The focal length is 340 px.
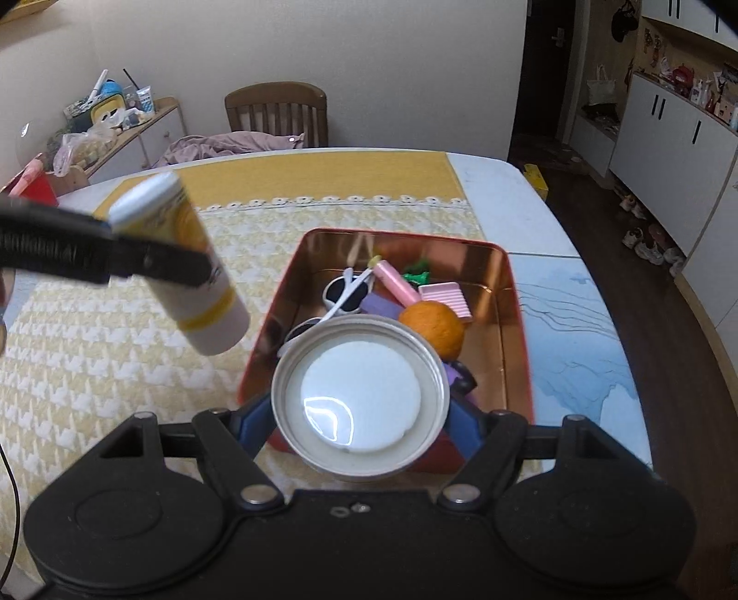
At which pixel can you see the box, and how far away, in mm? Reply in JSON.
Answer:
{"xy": [518, 323], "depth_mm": 232}

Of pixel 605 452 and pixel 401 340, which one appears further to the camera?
pixel 401 340

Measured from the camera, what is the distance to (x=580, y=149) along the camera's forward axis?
7.094ft

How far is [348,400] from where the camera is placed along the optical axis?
126 millimetres

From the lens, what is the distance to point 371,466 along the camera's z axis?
11.3 centimetres

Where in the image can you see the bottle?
[199,286]

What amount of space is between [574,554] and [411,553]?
2.6 cm

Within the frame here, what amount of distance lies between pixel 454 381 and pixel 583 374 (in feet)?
0.54

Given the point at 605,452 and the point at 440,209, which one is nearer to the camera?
the point at 605,452

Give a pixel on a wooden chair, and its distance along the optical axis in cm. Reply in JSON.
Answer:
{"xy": [277, 111], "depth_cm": 104.1}

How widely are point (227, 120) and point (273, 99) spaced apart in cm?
24.0

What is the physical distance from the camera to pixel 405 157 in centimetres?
52.9

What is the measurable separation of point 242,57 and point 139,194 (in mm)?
1187

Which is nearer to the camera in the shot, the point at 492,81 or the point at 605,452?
the point at 605,452

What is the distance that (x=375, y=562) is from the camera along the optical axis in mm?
41

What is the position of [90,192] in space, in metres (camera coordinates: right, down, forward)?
(-0.642, -0.291, 0.587)

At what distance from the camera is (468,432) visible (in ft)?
0.34

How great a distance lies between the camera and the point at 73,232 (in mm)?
76

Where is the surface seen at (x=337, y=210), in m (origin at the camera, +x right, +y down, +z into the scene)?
(-0.030, -0.135, 0.429)

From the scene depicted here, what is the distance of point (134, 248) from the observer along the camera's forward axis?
0.11 meters
